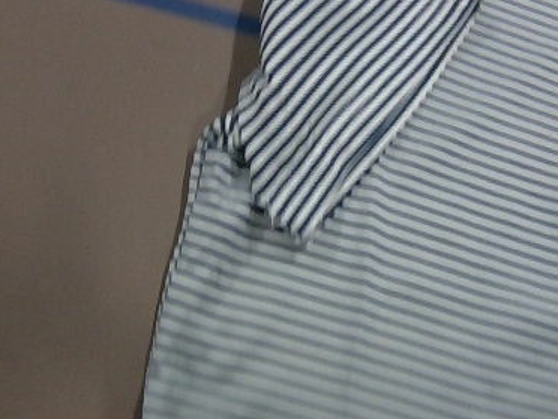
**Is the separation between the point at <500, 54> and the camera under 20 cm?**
no

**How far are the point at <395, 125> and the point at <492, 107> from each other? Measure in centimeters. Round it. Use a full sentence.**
The actual distance between the point at <395, 125> and the point at <492, 107> is close to 6 cm.

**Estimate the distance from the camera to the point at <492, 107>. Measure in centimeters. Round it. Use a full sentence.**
Judging by eye, the point at <492, 107> is 35 cm from the camera.

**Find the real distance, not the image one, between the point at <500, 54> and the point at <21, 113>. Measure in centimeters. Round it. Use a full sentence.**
Between the point at <500, 54> and the point at <21, 113>, the distance is 23 cm.

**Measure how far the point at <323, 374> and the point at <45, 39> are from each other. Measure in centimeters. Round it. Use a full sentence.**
Measured point to point, the point at <323, 374> and the point at <45, 39> are 19 cm apart.

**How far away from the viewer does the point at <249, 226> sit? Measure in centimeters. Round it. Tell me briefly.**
The depth of the point at <249, 226> is 30 cm.

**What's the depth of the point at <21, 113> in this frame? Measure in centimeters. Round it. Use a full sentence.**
Along the camera's viewing axis, the point at <21, 113> is 30 cm out.

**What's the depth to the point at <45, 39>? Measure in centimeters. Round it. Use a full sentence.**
The camera is separated from the point at <45, 39> by 32 cm.

